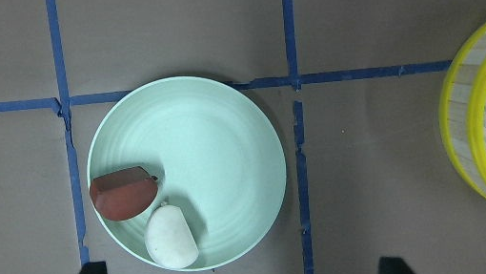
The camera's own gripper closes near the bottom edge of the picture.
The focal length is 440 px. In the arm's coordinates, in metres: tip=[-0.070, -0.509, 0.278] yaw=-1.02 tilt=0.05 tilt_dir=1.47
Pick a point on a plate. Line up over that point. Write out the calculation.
Plate: at (191, 130)
Where the gripper would land: (230, 143)
Gap right in the picture ≈ -0.040 m
Gap up in the picture ≈ 0.015 m
Picture right, in the arm's axes = (cos(yaw), sin(yaw)) = (cos(-1.02), sin(-1.02)) = (0.523, -0.852)
Picture up, in the arm's axes = (-sin(yaw), cos(yaw)) = (0.852, 0.523)
Move = gap right × picture right + gap up × picture up = -0.040 × (0.523, -0.852) + 0.015 × (0.852, 0.523) = (-0.008, 0.042) m
New position = tip + move = (-0.070, -0.509) + (-0.008, 0.042) = (-0.078, -0.467) m
Length of the move = √((-0.008)² + 0.042²) = 0.043 m
Lined up already (within 0.02 m)? 0.043 ≥ 0.02, so no
